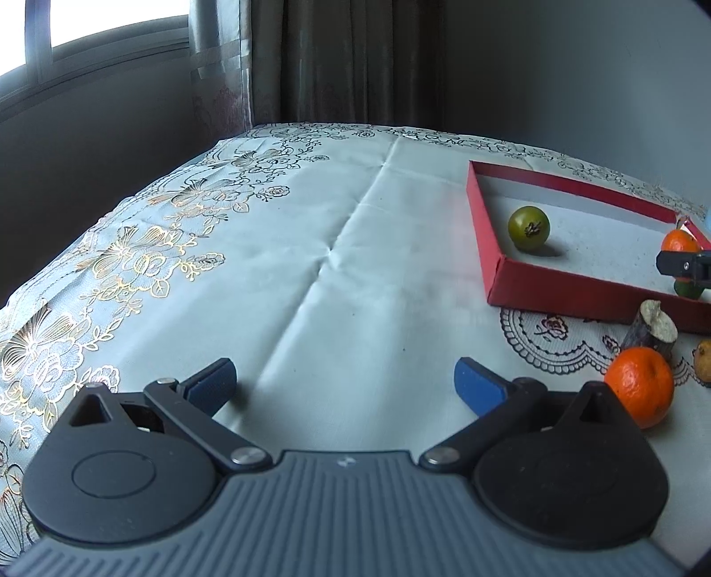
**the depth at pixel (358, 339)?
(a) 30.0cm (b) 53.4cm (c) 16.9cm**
(c)

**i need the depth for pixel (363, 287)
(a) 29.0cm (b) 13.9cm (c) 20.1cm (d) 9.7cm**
(c)

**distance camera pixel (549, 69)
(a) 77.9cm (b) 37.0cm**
(a)

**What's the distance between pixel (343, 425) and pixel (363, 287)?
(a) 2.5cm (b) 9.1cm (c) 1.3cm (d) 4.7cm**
(b)

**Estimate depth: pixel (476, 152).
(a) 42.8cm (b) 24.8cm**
(a)

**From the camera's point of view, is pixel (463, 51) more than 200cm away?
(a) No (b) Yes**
(a)

